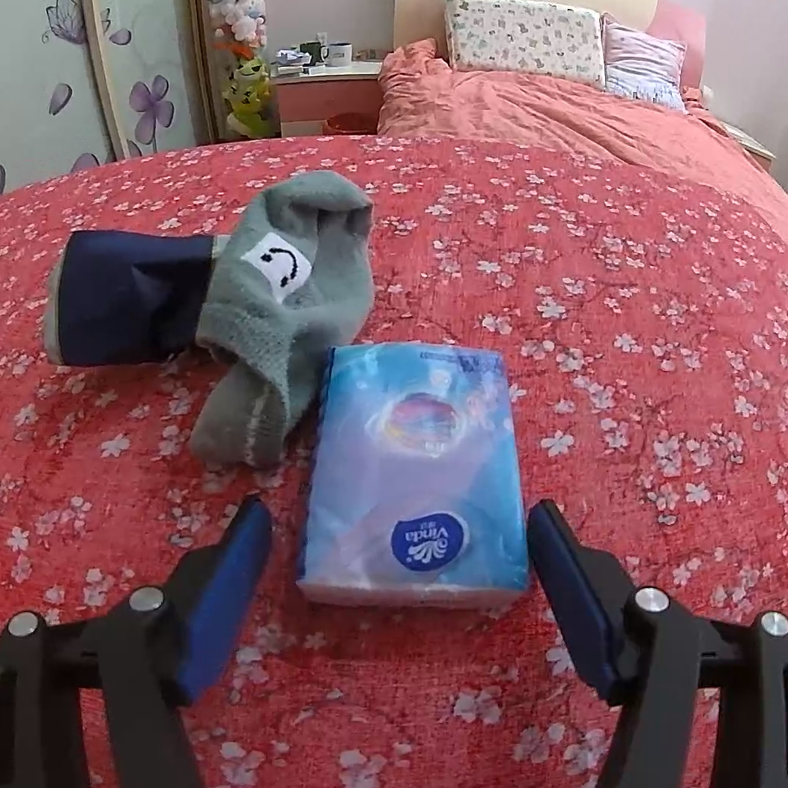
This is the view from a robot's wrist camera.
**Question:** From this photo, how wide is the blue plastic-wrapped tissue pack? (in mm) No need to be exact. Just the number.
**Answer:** 52

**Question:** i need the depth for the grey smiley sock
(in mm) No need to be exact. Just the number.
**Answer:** 132

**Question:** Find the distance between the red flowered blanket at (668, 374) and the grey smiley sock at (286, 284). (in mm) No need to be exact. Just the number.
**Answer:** 148

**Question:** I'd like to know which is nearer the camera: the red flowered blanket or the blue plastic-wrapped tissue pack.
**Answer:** blue plastic-wrapped tissue pack

